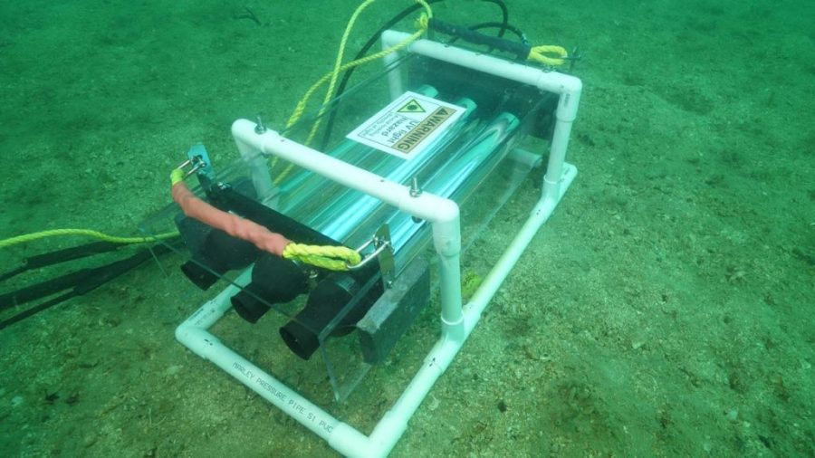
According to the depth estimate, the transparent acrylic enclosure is 111.3cm from the camera.
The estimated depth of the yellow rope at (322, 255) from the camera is 83.6cm.
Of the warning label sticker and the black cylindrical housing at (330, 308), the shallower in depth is the black cylindrical housing.
